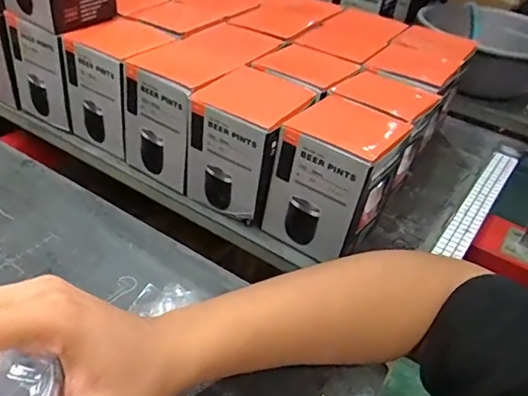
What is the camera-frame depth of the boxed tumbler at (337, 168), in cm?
48.9
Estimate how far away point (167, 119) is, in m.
0.509
